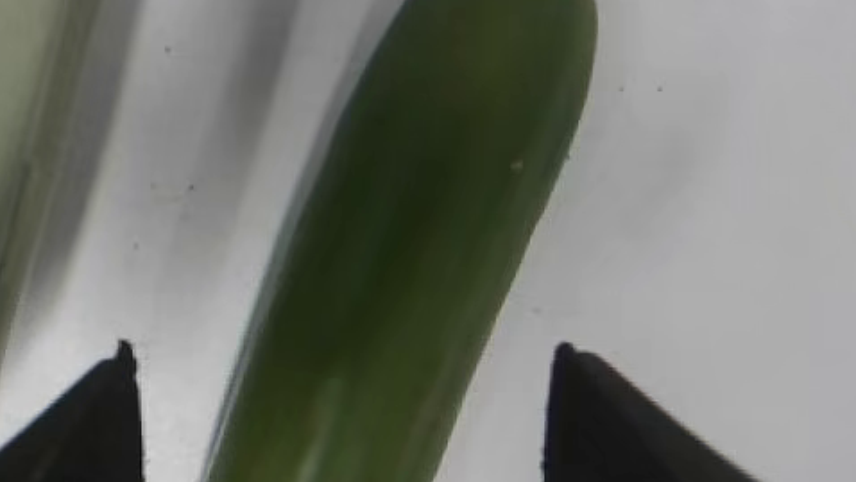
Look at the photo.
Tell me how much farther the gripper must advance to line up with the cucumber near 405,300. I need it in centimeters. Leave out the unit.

2.9

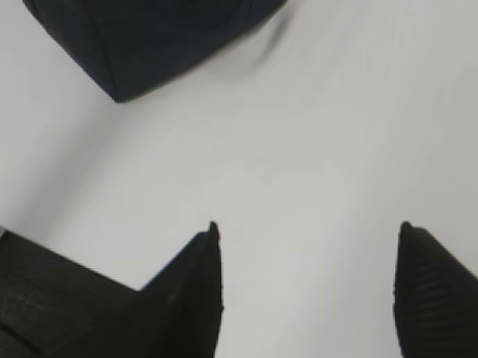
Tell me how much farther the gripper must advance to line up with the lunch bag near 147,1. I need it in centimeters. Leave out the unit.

34.5

